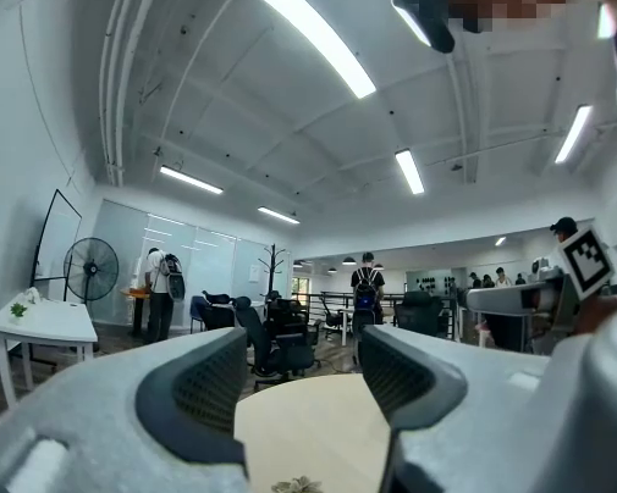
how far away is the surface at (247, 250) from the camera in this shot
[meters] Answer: Looks like 5.08 meters.
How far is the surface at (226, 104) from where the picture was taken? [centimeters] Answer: The depth is 219 centimeters.
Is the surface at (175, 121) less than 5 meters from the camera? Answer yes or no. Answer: yes
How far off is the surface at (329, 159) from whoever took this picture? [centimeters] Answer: Close to 367 centimeters.
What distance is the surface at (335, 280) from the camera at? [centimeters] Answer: About 558 centimeters from the camera.
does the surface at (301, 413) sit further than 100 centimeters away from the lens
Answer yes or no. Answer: no
